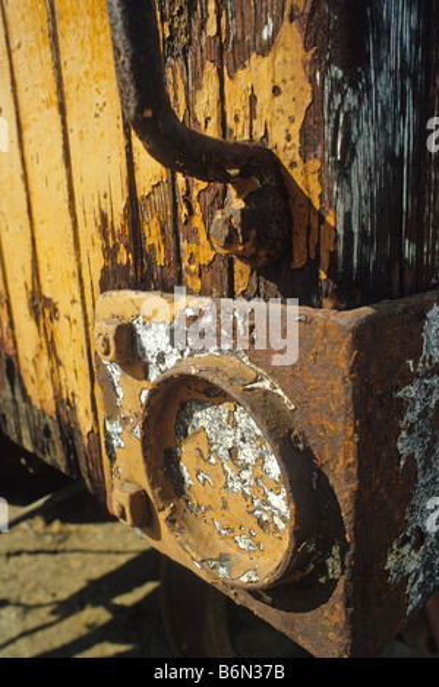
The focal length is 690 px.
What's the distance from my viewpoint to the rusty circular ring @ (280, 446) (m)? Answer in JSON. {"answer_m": 0.427}
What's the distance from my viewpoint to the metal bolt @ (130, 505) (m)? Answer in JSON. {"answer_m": 0.568}
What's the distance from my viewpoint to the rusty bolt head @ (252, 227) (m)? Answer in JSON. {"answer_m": 0.423}
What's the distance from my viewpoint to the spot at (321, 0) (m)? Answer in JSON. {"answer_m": 0.388}
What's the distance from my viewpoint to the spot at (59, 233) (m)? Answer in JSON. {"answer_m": 0.641}
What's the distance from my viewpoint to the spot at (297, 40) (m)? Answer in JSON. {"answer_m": 0.399}
